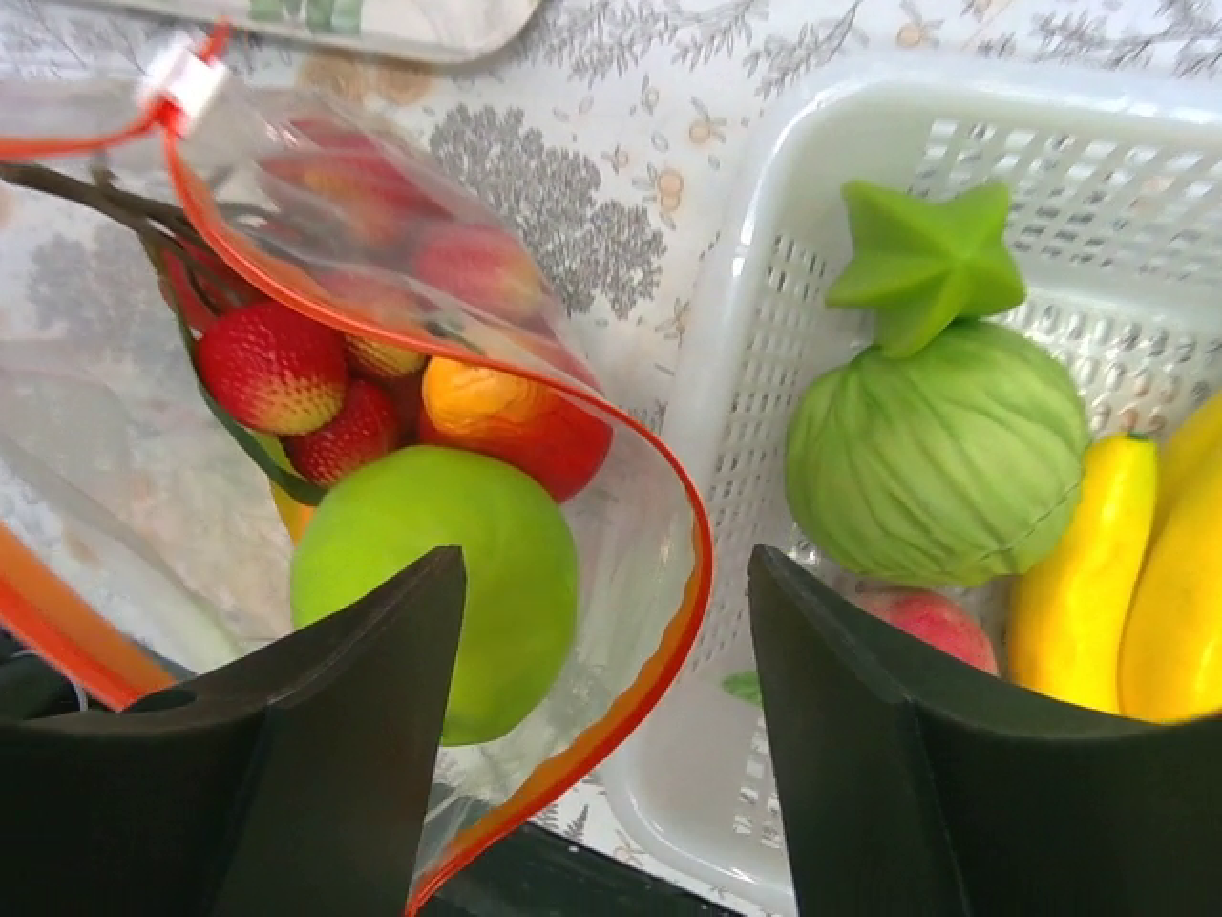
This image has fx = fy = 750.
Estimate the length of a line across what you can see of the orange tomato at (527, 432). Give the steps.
Real size ~ 5.8 cm
Edges: (422, 386), (600, 464)
Apparent size = sqrt((600 - 422)**2 + (464 - 386)**2) = 194 px
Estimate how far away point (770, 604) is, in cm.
12.6
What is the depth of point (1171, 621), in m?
0.237
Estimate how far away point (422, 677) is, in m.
0.113
